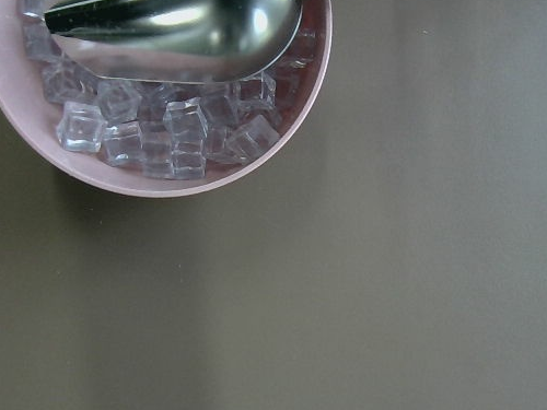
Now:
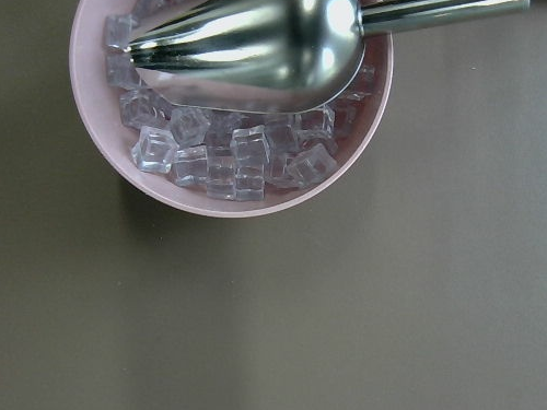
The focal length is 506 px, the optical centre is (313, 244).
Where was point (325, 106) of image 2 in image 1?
[263, 74]
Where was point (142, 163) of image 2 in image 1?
[67, 142]
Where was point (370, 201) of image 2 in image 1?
[322, 176]
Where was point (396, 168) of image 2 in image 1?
[348, 141]
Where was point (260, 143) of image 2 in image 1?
[196, 116]
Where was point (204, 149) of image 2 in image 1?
[136, 125]
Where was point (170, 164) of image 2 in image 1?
[99, 142]
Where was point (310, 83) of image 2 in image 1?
[243, 48]
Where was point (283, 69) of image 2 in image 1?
[215, 34]
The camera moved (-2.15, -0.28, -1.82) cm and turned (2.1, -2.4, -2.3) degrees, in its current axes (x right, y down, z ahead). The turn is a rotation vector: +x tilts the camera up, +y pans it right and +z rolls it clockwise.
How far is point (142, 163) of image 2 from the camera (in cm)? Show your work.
In image 1: (67, 142)
Lens distortion: small
With the camera's turn undone = (67, 142) rotated by (-2.1, 2.4, 2.3) degrees = (98, 154)
Shift in x = 98 - 142 = -44 px
Pixels from centre = 98 - 313 = -215 px
Depth = (focal length · move right - pixels from centre · move ahead) / shift = (506 · (-2.15) - (-215) · (-1.82)) / (-44) = (-1087.9 - 391.3) / (-44) = -1479.2 / (-44) = 33.6 cm
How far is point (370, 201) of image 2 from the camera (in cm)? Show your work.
In image 1: (322, 176)
Lens distortion: small
With the camera's turn undone = (322, 176) rotated by (-2.1, 2.4, 2.3) degrees = (345, 196)
Shift in x = 345 - 370 = -25 px
Pixels from centre = 345 - 313 = 32 px
Depth = (focal length · move right - pixels from centre · move ahead) / shift = (506 · (-2.15) - 32 · (-1.82)) / (-25) = (-1087.9 - (-58.24)) / (-25) = -1029.66 / (-25) = 41.2 cm
